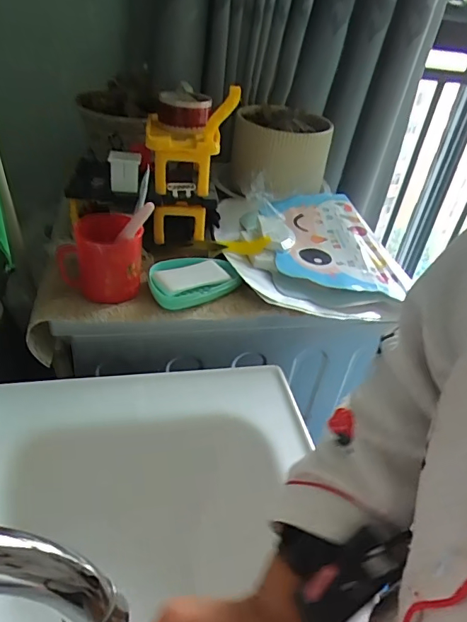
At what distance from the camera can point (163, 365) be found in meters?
0.668

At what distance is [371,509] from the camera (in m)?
0.312

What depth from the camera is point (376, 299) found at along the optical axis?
2.167 ft

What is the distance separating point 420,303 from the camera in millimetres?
320

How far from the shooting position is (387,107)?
1052 millimetres

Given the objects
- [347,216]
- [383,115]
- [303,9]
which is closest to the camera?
[347,216]

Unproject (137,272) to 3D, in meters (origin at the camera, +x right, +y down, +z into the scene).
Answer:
(-0.126, -0.051, 0.608)

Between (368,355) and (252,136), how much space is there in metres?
0.471

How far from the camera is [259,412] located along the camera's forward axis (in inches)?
22.39

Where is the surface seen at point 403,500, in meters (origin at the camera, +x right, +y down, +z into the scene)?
(0.114, 0.127, 0.308)

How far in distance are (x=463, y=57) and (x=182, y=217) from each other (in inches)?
40.69

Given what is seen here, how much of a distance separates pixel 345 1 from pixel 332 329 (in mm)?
700

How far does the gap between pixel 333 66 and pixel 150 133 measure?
0.604m

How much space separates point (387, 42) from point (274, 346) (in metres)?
0.725

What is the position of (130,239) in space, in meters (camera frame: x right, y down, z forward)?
(-0.127, -0.088, 0.569)

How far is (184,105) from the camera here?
2.196ft

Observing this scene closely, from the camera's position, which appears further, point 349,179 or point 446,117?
point 446,117

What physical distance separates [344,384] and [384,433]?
1.420ft

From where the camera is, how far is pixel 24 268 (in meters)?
0.759

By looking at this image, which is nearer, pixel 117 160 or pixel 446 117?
pixel 117 160

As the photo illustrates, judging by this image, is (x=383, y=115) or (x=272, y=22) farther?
(x=383, y=115)

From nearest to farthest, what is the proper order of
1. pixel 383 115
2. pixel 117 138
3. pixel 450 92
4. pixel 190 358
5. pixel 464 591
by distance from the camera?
pixel 464 591, pixel 190 358, pixel 117 138, pixel 383 115, pixel 450 92

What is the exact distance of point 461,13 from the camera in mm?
1137
